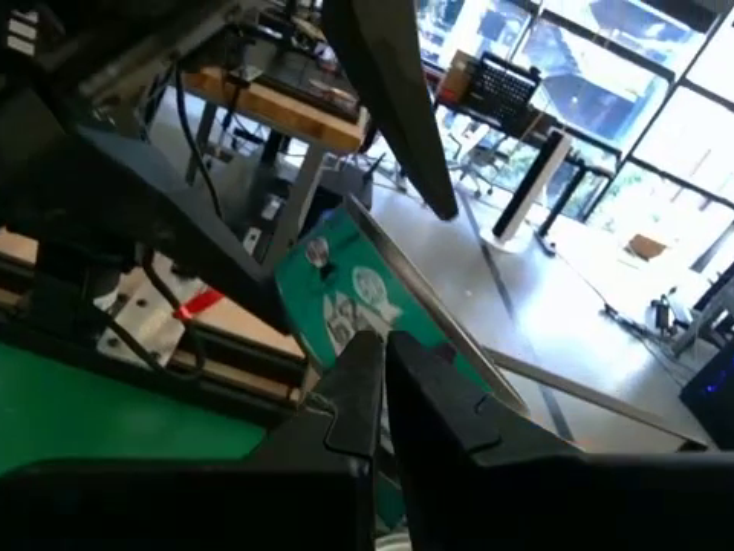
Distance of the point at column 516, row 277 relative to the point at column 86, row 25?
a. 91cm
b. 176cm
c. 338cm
c. 338cm
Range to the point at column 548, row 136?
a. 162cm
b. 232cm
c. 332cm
c. 332cm
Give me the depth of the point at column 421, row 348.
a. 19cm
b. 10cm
b. 10cm
